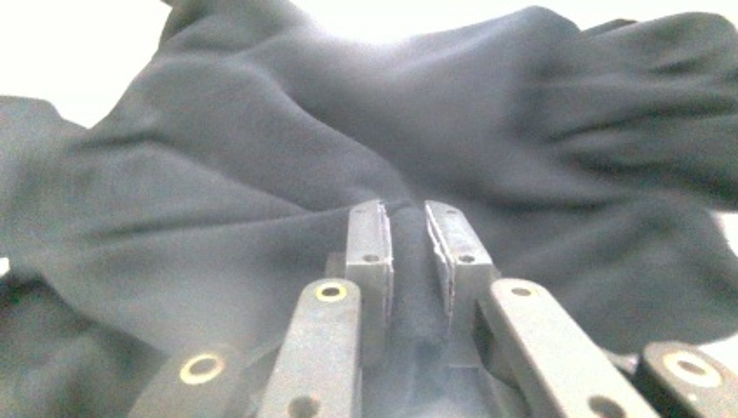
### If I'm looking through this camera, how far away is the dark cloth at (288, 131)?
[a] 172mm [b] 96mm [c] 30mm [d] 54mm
a

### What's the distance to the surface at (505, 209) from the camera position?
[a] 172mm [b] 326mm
a

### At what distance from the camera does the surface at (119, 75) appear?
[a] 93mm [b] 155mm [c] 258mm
c

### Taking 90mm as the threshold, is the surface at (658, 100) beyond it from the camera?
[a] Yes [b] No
a

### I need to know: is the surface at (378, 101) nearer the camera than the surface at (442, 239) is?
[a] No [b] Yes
a

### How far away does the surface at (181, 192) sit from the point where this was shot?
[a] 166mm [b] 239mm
a

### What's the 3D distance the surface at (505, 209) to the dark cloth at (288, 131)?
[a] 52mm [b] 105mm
b

